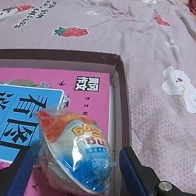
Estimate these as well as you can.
depth to the wrapped toy egg at (76, 148) (inches): 4
farther from viewpoint the point at (150, 91) vs the point at (76, 180): point at (150, 91)
measured depth of the point at (4, 143) (inches): 6
distance camera to the point at (155, 152) (inches): 7
depth at the point at (67, 59) (inches): 10
measured distance the wrapped toy egg at (76, 148) to the point at (155, 152) (inches): 4
sensor-to-point at (70, 89) distance (inches): 9
